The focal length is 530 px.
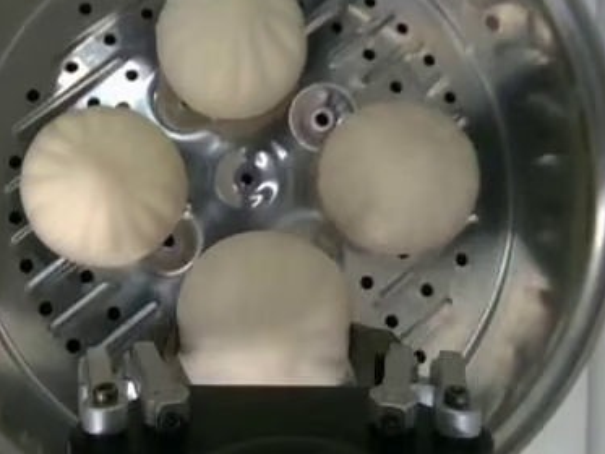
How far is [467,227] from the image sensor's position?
290 mm

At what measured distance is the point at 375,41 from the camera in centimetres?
29.5

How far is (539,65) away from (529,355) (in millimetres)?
126

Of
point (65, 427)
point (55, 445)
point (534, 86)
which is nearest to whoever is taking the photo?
point (55, 445)

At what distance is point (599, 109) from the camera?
22.8 centimetres

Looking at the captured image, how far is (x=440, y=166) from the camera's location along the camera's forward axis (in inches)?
9.54

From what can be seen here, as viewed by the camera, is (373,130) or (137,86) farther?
(137,86)

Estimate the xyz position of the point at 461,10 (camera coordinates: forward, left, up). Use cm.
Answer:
(28.0, -8.0, 11.1)

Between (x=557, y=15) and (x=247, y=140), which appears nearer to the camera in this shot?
(x=557, y=15)

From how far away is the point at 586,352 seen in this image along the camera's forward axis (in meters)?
0.214

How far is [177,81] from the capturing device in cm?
25.3

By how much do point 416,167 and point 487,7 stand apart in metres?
0.090

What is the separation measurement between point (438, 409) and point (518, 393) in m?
0.071

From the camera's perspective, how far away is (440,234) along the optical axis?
25.5 centimetres

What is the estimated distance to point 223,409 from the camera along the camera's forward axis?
15.2cm

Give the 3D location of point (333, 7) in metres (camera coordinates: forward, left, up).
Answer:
(0.293, -0.016, 0.121)

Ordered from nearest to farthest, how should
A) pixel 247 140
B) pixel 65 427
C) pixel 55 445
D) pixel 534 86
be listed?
pixel 55 445 → pixel 65 427 → pixel 534 86 → pixel 247 140

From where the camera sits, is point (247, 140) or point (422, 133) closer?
point (422, 133)

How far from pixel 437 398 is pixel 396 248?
0.341 feet

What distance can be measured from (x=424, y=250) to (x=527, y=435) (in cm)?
8.9

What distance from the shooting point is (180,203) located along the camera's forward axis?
245 millimetres

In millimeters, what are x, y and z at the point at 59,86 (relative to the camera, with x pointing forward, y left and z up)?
(266, 129, 75)

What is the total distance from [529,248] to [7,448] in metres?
0.241
